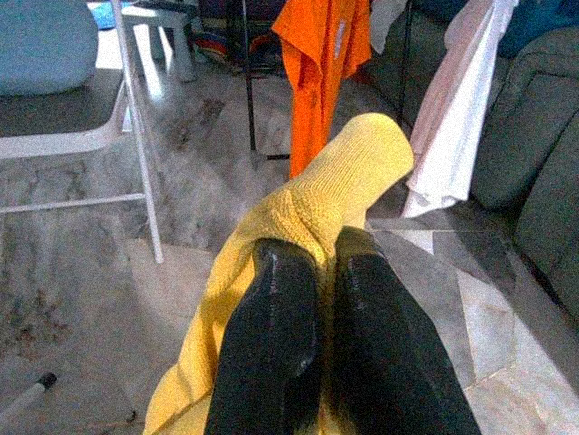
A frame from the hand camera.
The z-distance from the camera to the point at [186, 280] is 916 mm.
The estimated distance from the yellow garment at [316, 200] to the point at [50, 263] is 1046 mm.
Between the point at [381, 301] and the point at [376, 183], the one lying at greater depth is the point at [376, 183].
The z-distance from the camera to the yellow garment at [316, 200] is 80 mm.
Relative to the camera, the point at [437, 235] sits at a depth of 1099 mm.
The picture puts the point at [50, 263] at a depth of 917 mm.
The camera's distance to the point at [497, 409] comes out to 769 mm.
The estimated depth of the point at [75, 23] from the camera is 750 mm.
